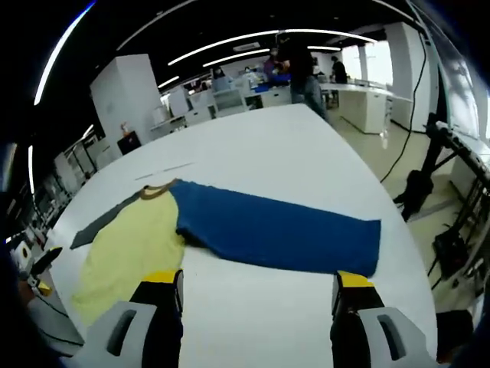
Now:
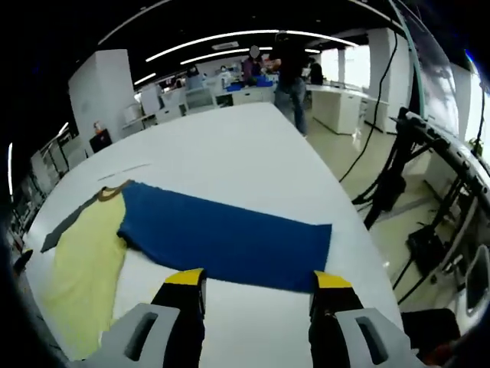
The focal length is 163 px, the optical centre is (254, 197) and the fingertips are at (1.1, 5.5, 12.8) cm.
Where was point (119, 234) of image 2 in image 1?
[179, 231]
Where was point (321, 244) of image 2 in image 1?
[372, 237]
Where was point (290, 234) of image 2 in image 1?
[345, 228]
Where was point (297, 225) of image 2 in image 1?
[349, 220]
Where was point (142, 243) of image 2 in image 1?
[206, 239]
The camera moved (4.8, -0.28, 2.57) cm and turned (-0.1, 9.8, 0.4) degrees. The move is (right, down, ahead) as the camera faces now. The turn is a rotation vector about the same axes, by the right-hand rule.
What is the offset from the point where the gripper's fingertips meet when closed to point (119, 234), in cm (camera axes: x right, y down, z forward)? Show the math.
In image 1: (179, 231)
Lens distortion: too large to triangulate
Estimated depth ≈ 18.6 cm
Right of the camera ≈ -21.1 cm
Down from the camera ≈ 5.8 cm
From the fingertips = (right, down, depth) − fingertips = (-21.1, 5.8, 18.6) − (1.1, 5.5, 12.8) = (-22.2, 0.3, 5.8) cm
Between the fingers? no
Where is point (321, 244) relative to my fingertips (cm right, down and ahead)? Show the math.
In image 1: (372, 237)
Lens distortion: too large to triangulate
Estimated depth ≈ 17.6 cm
Right of the camera ≈ 7.9 cm
Down from the camera ≈ 5.6 cm
From the fingertips = (right, down, depth) − fingertips = (7.9, 5.6, 17.6) − (1.1, 5.5, 12.8) = (6.8, 0.1, 4.8) cm
Between the fingers? no
